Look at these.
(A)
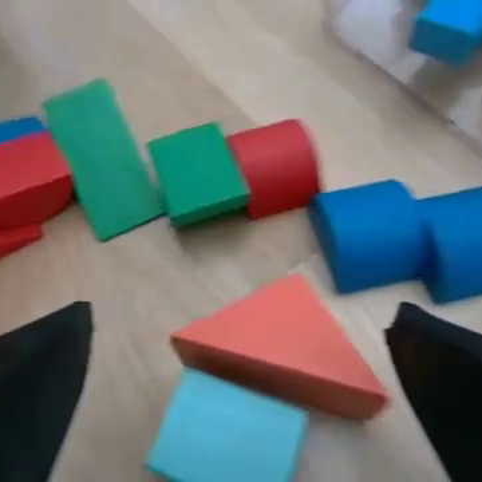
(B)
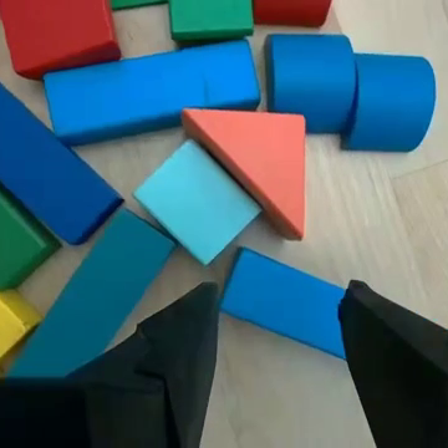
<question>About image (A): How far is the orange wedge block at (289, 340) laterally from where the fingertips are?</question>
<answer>That's 1.3cm to the right.</answer>
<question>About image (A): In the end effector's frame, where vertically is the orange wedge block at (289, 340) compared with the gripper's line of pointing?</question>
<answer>Roughly 1.0cm down.</answer>
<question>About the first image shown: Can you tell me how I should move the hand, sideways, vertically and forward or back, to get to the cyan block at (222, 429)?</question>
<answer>To get to the cyan block at (222, 429): 0.5cm to the left, 3.3cm down and 0.3cm back.</answer>
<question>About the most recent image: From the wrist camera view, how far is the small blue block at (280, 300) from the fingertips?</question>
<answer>About 4.0cm from the small blue block at (280, 300).</answer>
